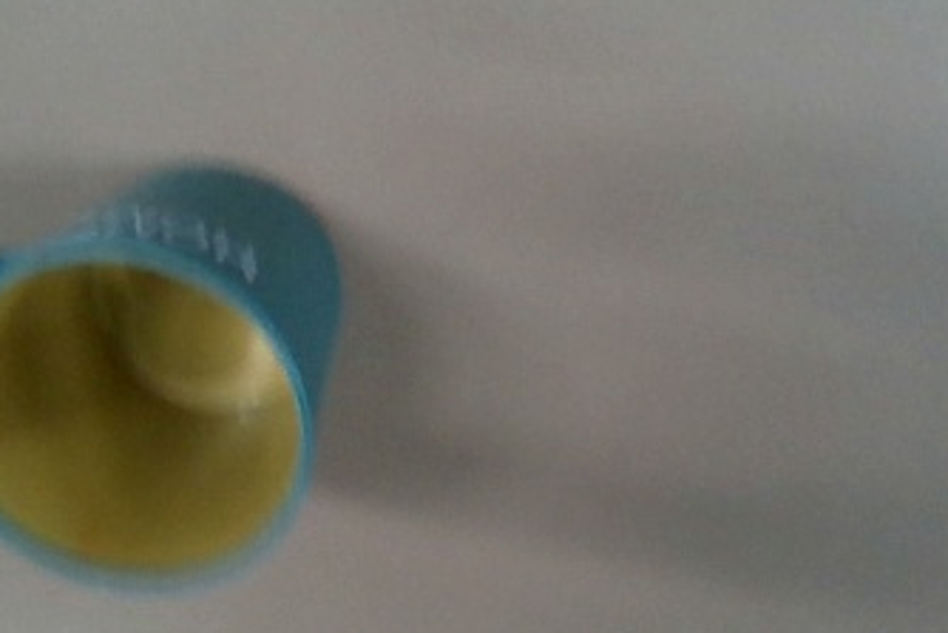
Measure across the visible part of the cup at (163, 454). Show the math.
Actual size ≈ 8.2 cm
Endpoints: (62, 234), (219, 574)
Size in pixels = √((219 - 62)² + (574 - 234)²) = 374 px
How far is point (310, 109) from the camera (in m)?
0.300
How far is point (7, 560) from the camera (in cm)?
35.9
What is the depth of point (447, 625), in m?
0.358
